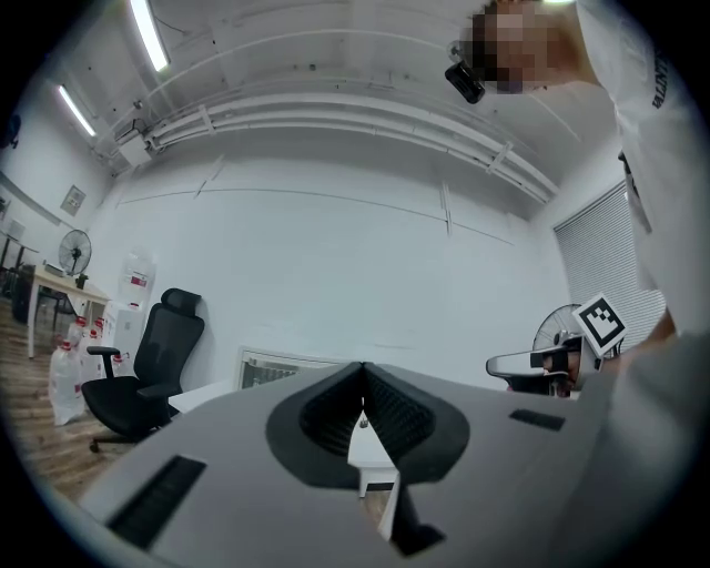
Looking at this photo, what's the depth of the toaster oven near column 277, row 367, in cm?
About 44 cm.
What distance is there between pixel column 325, row 193 and the toaster oven near column 277, row 367, in cm?
I'd say 131 cm.
Depth of pixel column 288, row 140 from the viewer, in cm?
I'd say 153 cm.
Distance of pixel column 506, row 224 from the lens, in cm?
Roughly 144 cm.
What's the camera's distance to pixel column 365, row 141, in cm?
160 cm, roughly.
Is pixel column 321, row 315 out past 79 cm from the camera? Reply YES or NO.
YES.
Find the depth of pixel column 364, row 318. Measure in cm.
Close to 103 cm.
Depth reading at pixel column 401, row 204, in cm?
Around 133 cm.
